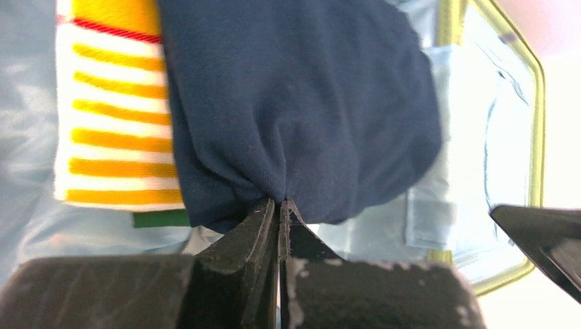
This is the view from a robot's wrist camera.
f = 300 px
Q: need distance the spot at pixel 508,176 to the yellow-and-white striped cloth at pixel 116,137
A: 68.0cm
Q: At what distance from the camera does the yellow-and-white striped cloth at pixel 116,137 appear?
A: 16.5cm
Q: Identify the one closer to the camera: the spot at pixel 233,204 or the spot at pixel 563,92.
A: the spot at pixel 233,204
Q: Give me the range from the camera to the spot at pixel 527,214.
A: 24.1cm
